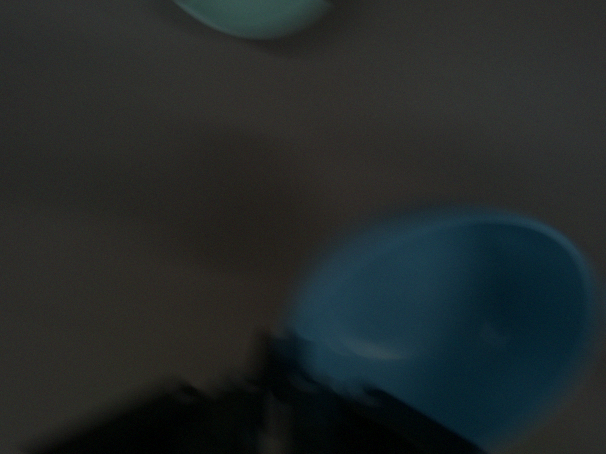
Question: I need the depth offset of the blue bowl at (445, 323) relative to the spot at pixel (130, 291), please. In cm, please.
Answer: -18 cm

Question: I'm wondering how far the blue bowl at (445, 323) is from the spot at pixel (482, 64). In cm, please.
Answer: 23 cm

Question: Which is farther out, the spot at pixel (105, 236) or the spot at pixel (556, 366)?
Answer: The spot at pixel (105, 236)

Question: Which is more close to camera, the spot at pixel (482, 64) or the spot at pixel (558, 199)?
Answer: The spot at pixel (482, 64)

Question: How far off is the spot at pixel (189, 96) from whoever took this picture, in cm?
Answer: 30 cm

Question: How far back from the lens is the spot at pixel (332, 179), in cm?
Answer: 34 cm

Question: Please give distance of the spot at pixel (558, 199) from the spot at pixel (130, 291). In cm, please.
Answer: 43 cm

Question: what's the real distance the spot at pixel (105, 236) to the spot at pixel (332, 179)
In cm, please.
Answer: 22 cm

